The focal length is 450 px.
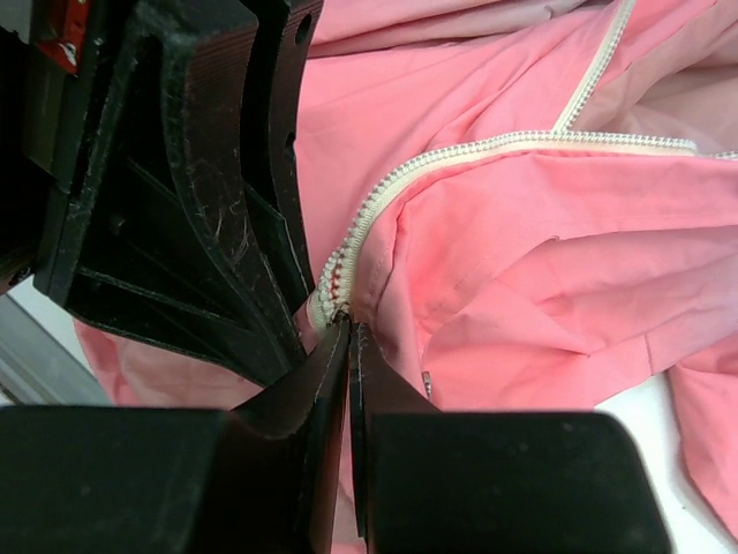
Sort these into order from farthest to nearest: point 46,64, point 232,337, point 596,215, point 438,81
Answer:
point 438,81 > point 596,215 > point 232,337 > point 46,64

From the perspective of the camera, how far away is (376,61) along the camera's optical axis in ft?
0.921

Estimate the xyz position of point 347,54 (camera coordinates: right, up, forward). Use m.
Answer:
(-0.015, 0.159, 0.312)

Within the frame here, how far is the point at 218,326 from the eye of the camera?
5.48 inches

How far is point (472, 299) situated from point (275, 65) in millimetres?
116

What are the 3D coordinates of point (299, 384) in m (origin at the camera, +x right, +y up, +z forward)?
(-0.014, -0.021, 0.093)

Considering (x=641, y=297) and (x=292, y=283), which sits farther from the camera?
(x=641, y=297)

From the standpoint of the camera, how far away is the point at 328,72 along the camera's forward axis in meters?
0.278

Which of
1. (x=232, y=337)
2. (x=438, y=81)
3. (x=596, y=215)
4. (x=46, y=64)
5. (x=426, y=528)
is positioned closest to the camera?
(x=426, y=528)

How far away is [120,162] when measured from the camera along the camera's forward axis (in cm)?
9.5

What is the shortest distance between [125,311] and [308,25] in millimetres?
97

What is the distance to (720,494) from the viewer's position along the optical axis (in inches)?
10.79

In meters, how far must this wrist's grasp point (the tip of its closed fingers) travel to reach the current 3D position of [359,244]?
0.032

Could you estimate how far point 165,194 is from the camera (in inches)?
3.98

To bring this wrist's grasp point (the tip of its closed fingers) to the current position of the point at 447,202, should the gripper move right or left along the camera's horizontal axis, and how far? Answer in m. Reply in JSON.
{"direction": "right", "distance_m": 0.039}

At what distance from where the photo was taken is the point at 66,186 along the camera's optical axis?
9.7 cm

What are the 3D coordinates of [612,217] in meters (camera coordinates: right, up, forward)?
(0.119, 0.032, 0.219)

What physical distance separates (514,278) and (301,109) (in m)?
0.157

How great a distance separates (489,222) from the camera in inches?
7.31

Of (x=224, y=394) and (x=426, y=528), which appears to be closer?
(x=426, y=528)

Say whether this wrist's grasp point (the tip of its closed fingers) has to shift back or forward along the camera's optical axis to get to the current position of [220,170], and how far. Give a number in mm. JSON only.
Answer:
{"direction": "back", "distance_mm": 48}

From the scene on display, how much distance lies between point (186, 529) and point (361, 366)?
76 millimetres

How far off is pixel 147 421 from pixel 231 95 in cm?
7.8

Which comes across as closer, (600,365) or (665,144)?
(665,144)

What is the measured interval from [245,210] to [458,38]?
26.0 centimetres

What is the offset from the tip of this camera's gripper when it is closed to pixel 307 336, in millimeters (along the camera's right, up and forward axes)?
(-14, -1, 1)

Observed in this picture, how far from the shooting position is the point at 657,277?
248 mm
